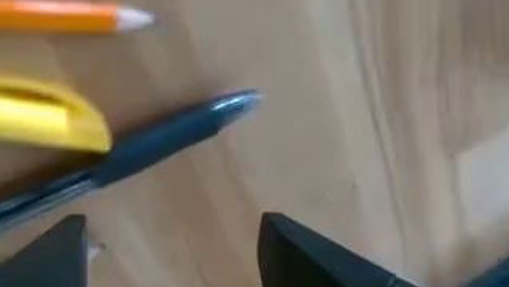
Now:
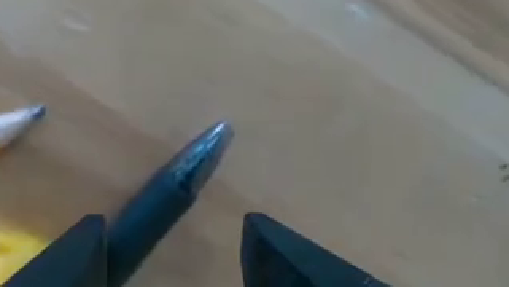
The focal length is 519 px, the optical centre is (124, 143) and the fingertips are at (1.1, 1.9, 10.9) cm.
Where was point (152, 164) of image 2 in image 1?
[194, 93]
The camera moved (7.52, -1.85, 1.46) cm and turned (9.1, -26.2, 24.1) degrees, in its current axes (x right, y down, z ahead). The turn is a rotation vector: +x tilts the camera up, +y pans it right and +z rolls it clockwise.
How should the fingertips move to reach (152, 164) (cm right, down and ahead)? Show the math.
In image 1: (194, 93)
Lens distortion: small
With the camera's turn undone = (194, 93) rotated by (-9.1, 26.2, -24.1) degrees = (448, 89)
Shift in x = 448 - 152 = 296 px
Pixels from centre = 448 - 124 = 324 px
Depth = (focal length * move right - pixels from centre * move ahead) / shift = (519 * 7.52 - 324 * 1.46) / 296 = (3902.88 - 473.04) / 296 = 3429.84 / 296 = 11.6 cm
Right of the camera = (x - centre x) * depth / focal length = (152 - 124) * 11.6 / 519 = 0.6 cm
Down from the camera = (y - centre y) * depth / focal length = (164 - 143) * 11.6 / 519 = 0.5 cm
From the fingertips = (right, down, depth) - fingertips = (0.6, 0.5, 11.6) - (1.1, 1.9, 10.9) = (-0.5, -1.4, 0.7) cm
Between the fingers? maybe
